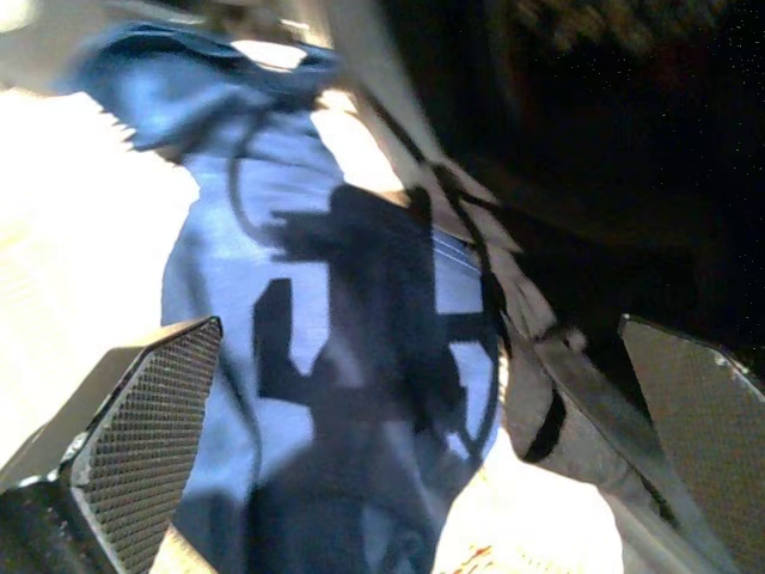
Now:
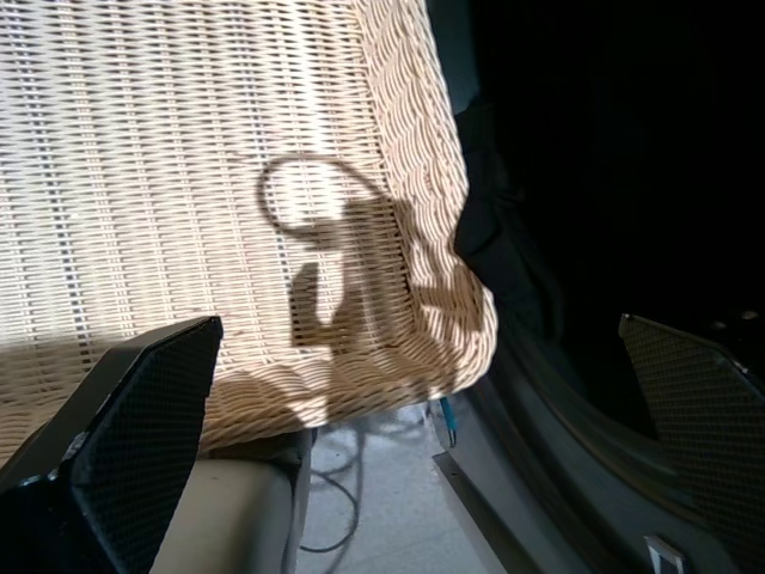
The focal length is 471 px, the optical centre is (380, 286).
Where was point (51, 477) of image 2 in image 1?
on the gripper
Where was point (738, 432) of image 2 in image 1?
on the gripper
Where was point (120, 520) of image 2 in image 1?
on the gripper
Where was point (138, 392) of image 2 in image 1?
on the gripper
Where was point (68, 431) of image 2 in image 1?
on the gripper
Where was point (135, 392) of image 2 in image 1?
on the gripper
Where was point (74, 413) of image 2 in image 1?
on the gripper
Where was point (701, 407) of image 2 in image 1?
on the gripper
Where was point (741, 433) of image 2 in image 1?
on the gripper
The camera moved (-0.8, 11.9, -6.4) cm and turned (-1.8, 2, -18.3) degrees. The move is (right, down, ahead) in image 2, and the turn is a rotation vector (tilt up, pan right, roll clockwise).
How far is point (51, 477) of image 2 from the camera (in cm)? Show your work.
Match in image 1: it moves with the camera, so can't triangulate
Depth by eye ≈ 5.8 cm
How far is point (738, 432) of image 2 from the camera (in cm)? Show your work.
Match in image 1: it moves with the camera, so can't triangulate
Depth by eye ≈ 7.4 cm
